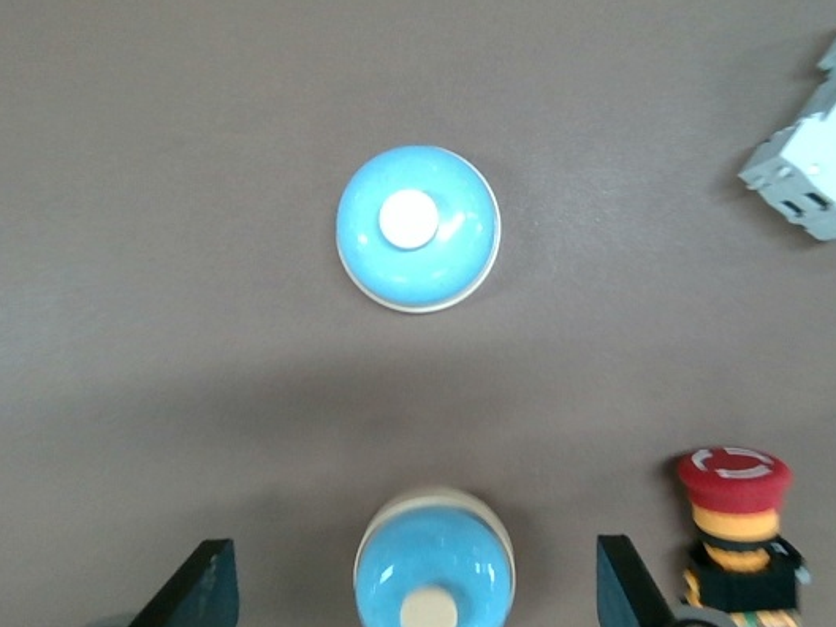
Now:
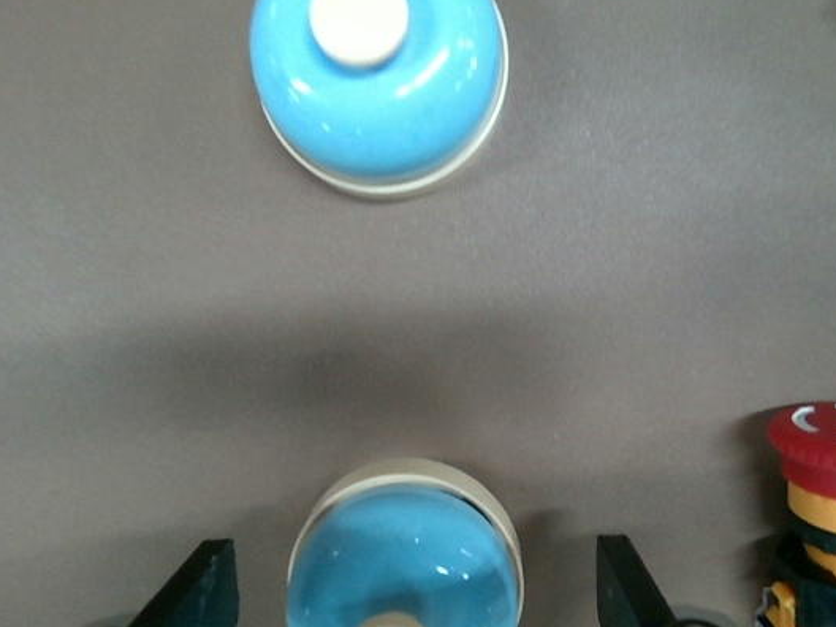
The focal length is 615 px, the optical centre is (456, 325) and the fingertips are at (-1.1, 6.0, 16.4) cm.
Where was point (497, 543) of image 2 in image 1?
[497, 545]
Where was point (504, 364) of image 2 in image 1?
[500, 423]
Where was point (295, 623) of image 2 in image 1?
[363, 594]
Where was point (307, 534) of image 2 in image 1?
[371, 535]
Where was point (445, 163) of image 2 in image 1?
[460, 295]
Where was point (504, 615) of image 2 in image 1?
[501, 591]
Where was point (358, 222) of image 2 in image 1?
[401, 327]
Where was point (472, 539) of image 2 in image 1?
[480, 540]
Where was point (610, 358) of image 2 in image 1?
[573, 419]
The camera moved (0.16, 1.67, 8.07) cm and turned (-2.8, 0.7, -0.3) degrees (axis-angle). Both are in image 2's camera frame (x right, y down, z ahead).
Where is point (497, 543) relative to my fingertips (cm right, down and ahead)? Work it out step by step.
In image 1: (497, 545)
Lens distortion: small
Without the rotation = (497, 545) rotated by (2.8, -0.7, 0.3) degrees = (488, 512)
Parallax in y = 512 - 543 = -31 px
Pixels from centre = 512 - 325 = 187 px
Depth = (focal length × move down - pixels from centre × move ahead) / parallax = (615 × 1.67 - 187 × 8.07) / (-31) = (1027.05 - 1509.09) / (-31) = -482.04 / (-31) = 15.5 cm
Right of the camera = (x - centre x) × depth / focal length = (497 - 456) × 15.5 / 615 = 1.0 cm
Down from the camera = (y - centre y) × depth / focal length = (543 - 325) × 15.5 / 615 = 5.5 cm
From the fingertips = (right, down, depth) - fingertips = (1.0, 5.5, 15.5) - (-1.1, 6.0, 16.4) = (2.1, -0.5, -0.9) cm
Between the fingers? maybe
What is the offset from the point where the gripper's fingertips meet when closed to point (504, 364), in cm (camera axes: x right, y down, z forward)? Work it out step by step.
In image 1: (500, 423)
Lens distortion: small
Without the rotation = (500, 423) rotated by (2.8, -0.7, 0.3) degrees = (492, 393)
Parallax in y = 393 - 364 = 29 px
Pixels from centre = 393 - 325 = 68 px
Depth = (focal length × move down - pixels from centre × move ahead) / parallax = (615 × 1.67 - 68 × 8.07) / 29 = (1027.05 - 548.76) / 29 = 478.29 / 29 = 16.5 cm
Right of the camera = (x - centre x) × depth / focal length = (504 - 456) × 16.5 / 615 = 1.3 cm
Down from the camera = (y - centre y) × depth / focal length = (364 - 325) × 16.5 / 615 = 1.0 cm
From the fingertips = (right, down, depth) - fingertips = (1.3, 1.0, 16.5) - (-1.1, 6.0, 16.4) = (2.4, -5.0, 0.1) cm
Between the fingers? no
